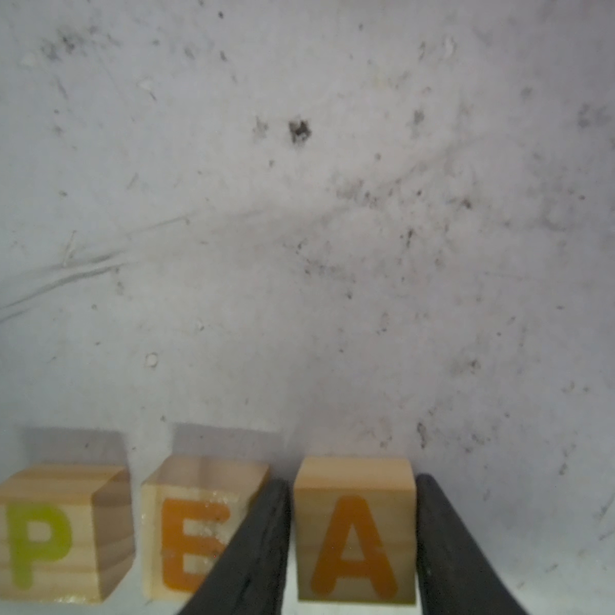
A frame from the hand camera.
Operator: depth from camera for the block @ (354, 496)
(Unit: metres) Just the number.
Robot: 0.086
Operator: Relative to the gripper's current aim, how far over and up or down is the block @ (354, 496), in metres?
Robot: 0.001 right, 0.009 up
